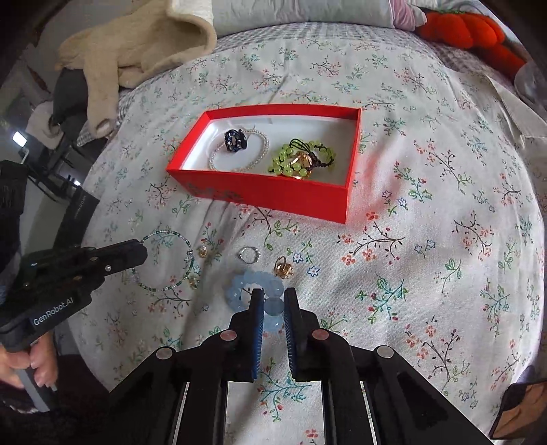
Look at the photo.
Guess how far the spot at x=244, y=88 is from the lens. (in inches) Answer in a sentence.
The distance between the lens and the spot at x=244, y=88 is 12.9 in.
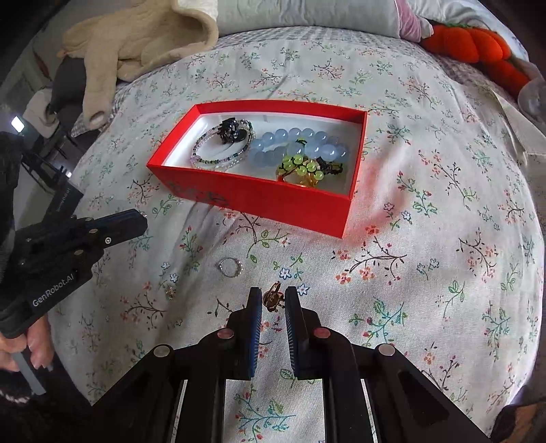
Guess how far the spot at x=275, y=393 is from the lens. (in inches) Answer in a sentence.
The distance between the lens and the spot at x=275, y=393 is 4.6 in.
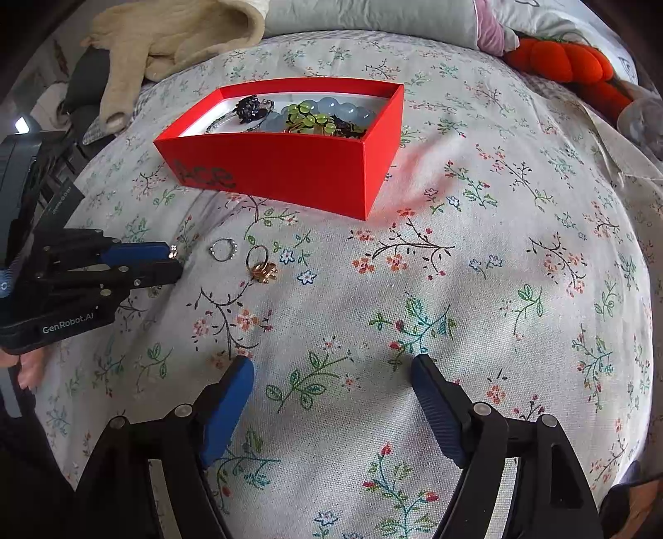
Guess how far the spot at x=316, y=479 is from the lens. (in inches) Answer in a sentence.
The distance between the lens and the spot at x=316, y=479 is 3.5 in.
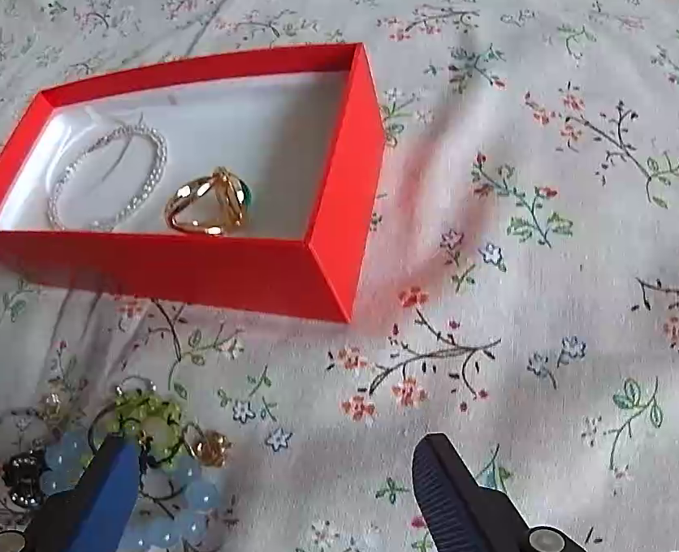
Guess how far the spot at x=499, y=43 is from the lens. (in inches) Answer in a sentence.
The distance between the lens and the spot at x=499, y=43 is 9.4 in.
